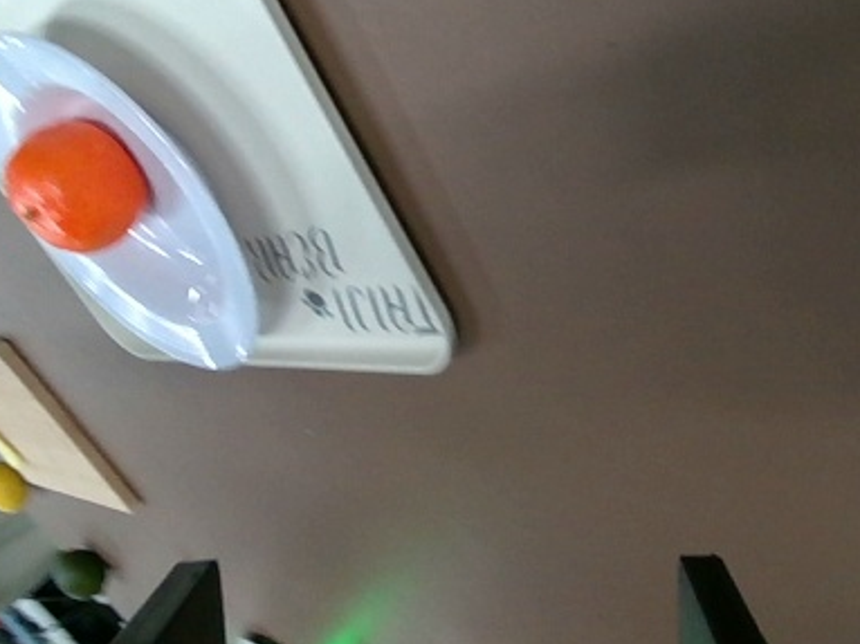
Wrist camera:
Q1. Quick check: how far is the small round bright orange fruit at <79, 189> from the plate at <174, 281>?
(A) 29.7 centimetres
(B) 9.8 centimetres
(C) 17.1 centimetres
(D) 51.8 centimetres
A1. B

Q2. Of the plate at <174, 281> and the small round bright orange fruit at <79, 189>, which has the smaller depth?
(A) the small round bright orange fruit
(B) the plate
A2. A

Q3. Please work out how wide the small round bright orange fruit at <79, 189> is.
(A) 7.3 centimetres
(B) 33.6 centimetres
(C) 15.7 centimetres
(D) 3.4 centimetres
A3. A

